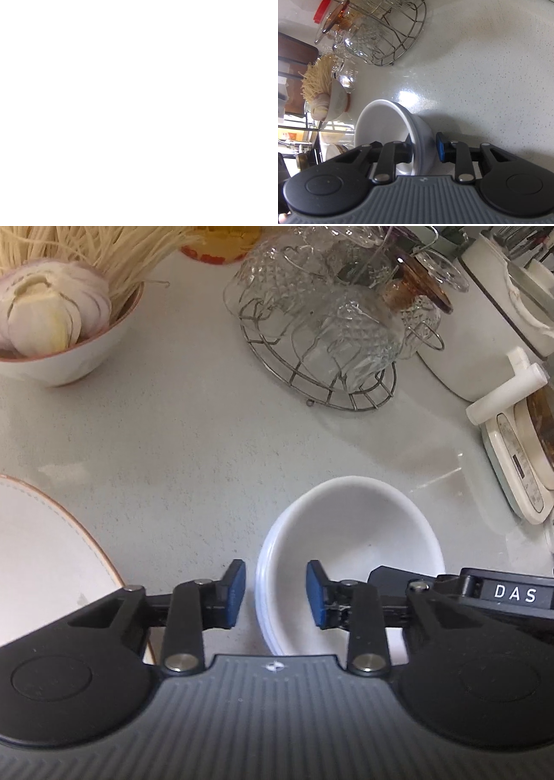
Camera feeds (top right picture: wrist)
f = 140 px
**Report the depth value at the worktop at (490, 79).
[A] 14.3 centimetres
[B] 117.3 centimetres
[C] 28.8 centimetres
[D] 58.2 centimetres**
[A] 14.3 centimetres

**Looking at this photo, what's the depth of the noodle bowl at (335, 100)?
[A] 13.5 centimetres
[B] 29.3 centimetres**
[B] 29.3 centimetres

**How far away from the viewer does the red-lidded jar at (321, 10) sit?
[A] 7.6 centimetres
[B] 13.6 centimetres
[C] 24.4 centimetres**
[C] 24.4 centimetres

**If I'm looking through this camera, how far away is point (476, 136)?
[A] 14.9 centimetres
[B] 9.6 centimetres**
[A] 14.9 centimetres

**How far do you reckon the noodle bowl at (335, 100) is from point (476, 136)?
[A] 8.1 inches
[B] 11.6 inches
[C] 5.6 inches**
[B] 11.6 inches

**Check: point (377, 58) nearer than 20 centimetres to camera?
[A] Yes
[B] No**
[B] No

